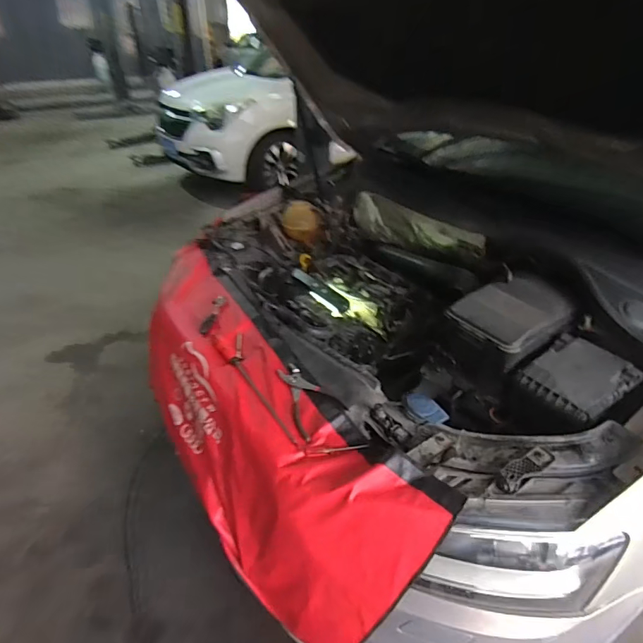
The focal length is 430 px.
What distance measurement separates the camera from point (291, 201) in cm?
181.4

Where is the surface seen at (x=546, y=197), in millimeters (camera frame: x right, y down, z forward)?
(778, -430, 1471)

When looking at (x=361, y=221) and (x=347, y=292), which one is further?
(x=361, y=221)

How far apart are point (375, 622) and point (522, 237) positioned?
134.7 centimetres

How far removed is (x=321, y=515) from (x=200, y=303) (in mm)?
720

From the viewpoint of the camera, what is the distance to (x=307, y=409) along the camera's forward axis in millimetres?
920

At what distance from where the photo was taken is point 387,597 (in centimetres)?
76.8

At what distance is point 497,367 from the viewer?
0.97 metres

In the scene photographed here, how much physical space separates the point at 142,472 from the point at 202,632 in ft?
2.26

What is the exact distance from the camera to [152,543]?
5.247 feet

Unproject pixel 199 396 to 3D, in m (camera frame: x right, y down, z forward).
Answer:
(-0.303, 0.186, 1.055)

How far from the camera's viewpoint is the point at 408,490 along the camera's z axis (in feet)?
2.44

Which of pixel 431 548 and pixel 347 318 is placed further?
pixel 347 318

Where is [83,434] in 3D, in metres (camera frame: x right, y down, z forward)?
(-1.150, 0.547, 2.059)

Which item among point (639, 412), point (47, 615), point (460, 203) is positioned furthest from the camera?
point (460, 203)

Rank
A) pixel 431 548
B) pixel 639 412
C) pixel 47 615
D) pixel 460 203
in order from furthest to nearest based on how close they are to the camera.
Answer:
pixel 460 203, pixel 47 615, pixel 639 412, pixel 431 548

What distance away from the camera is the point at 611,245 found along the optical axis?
1.30 metres

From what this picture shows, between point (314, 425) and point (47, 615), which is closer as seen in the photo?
point (314, 425)

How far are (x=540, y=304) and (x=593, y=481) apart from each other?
426 mm

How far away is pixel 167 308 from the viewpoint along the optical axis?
4.213 feet

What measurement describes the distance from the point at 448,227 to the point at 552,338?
1.750ft

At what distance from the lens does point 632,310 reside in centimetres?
101.0

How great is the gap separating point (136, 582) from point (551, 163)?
2.02 m
